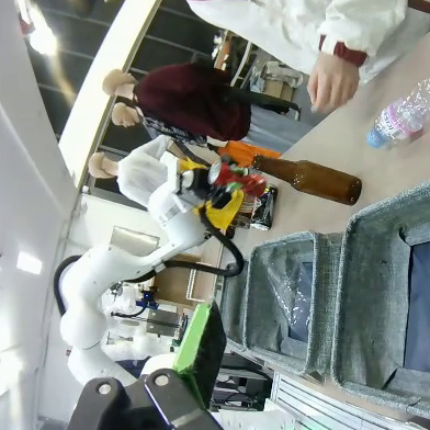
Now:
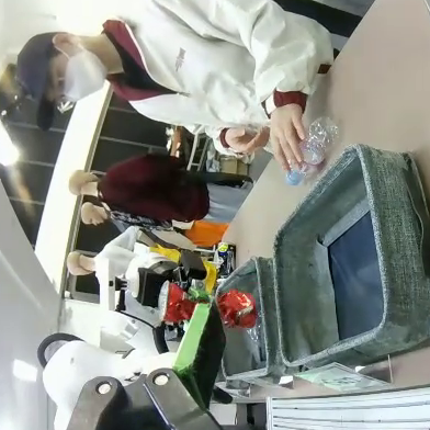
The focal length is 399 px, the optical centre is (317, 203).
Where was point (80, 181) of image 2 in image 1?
[116, 81]
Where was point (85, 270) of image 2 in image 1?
[106, 173]
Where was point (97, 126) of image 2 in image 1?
[144, 23]
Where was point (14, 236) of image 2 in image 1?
[39, 126]
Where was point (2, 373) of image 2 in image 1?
[5, 266]
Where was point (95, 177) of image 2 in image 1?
[133, 78]
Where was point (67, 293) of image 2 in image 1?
[85, 188]
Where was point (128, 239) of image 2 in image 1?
[158, 147]
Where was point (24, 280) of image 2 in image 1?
[43, 172]
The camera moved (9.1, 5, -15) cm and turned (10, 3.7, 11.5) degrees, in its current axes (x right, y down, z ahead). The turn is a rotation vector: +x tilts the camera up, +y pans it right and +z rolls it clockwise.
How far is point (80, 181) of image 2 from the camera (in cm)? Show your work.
Same point in image 1: (116, 81)
Lens distortion: too large to triangulate
Depth by eye ~ 241.1 cm
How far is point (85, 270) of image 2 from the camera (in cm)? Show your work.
Same point in image 1: (106, 173)
Lens distortion: too large to triangulate
Depth by eye ~ 252.5 cm
